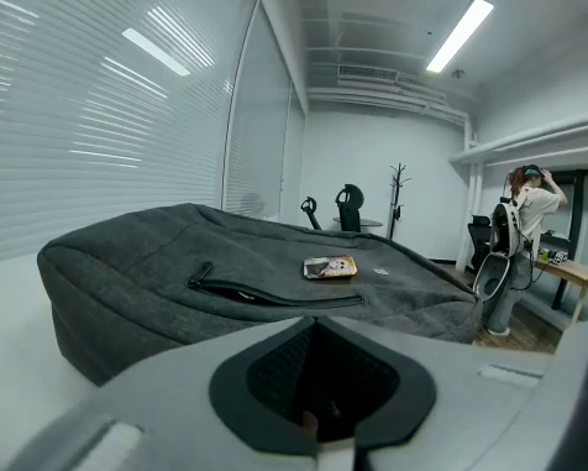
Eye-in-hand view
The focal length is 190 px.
**Question:** pixel (x=345, y=192) further from lens than pixel (x=347, y=80)
True or false?
**Answer:** False

**Question:** I'd like to know which is nearer the camera: pixel (x=252, y=241) or pixel (x=402, y=151).
**Answer:** Pixel (x=252, y=241)

**Question:** Depth of pixel (x=278, y=130) from the viewer?
**Answer:** 1.7 m

